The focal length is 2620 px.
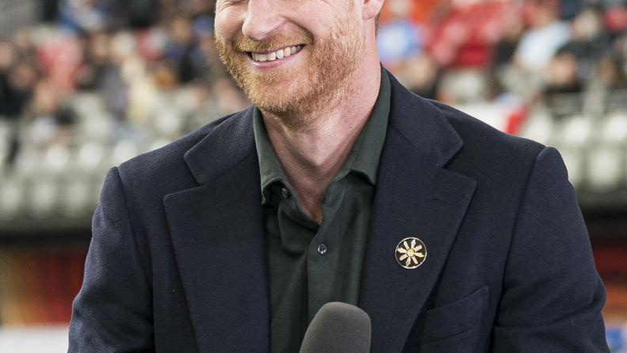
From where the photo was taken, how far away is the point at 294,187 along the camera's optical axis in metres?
3.71

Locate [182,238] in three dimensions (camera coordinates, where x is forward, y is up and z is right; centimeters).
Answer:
(357, -8, -18)

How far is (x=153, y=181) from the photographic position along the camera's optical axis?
12.1 ft

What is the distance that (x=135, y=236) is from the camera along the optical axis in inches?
142

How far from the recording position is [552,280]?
336 cm

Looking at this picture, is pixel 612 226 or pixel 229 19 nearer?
pixel 229 19

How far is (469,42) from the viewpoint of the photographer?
1749 cm

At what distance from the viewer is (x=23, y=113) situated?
19405 millimetres

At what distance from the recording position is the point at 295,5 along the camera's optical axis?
3.33 metres

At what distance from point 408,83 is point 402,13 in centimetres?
226

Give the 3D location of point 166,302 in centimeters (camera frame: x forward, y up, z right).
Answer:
(352, -17, -20)

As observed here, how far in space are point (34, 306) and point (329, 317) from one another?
16082mm

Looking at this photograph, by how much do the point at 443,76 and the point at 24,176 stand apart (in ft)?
10.6

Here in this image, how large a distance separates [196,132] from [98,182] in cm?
1367

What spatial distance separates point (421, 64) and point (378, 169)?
42.0 ft

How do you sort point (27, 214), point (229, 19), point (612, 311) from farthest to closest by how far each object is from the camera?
point (27, 214), point (612, 311), point (229, 19)

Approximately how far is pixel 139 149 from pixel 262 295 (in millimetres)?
13963

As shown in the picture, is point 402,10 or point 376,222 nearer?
point 376,222

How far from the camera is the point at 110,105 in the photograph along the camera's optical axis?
63.2ft

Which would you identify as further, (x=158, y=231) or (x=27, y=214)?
(x=27, y=214)

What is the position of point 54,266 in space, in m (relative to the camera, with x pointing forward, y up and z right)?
(19.14, -0.66, -1.89)

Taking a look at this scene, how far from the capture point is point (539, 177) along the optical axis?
11.3 feet

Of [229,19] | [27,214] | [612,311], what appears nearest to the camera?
[229,19]
